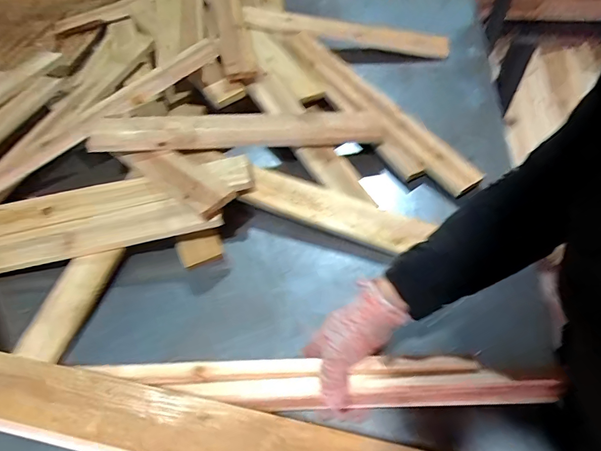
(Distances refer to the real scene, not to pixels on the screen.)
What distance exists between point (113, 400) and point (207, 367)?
11.4 centimetres

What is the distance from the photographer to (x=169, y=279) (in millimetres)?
588

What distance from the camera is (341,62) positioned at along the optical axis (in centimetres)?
86.6

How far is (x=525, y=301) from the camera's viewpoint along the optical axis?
1.762ft

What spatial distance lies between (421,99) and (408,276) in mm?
471

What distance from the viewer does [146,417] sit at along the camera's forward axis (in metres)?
0.321

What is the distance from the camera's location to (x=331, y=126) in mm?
678

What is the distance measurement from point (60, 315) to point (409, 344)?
47.3cm

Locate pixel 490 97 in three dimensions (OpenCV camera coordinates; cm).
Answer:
(36.8, -24.8, 77.7)

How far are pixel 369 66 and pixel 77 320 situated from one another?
0.745 meters

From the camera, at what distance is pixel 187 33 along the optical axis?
943 mm

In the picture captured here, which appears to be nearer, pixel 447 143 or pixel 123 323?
pixel 123 323

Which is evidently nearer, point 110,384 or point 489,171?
point 110,384

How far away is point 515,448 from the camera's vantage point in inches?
17.12

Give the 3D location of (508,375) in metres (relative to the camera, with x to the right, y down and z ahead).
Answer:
(0.210, 0.152, 0.405)

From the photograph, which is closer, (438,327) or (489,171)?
(438,327)

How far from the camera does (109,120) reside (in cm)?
67.1

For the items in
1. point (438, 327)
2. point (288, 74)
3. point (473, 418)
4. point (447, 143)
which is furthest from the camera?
point (288, 74)

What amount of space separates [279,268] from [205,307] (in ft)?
0.389

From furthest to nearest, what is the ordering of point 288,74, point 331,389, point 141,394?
point 288,74 > point 331,389 > point 141,394

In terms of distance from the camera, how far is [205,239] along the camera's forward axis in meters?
0.617

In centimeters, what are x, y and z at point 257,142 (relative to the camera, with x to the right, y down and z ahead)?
(-7.2, -13.8, 66.5)

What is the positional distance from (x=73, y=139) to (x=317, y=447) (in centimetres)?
62.4
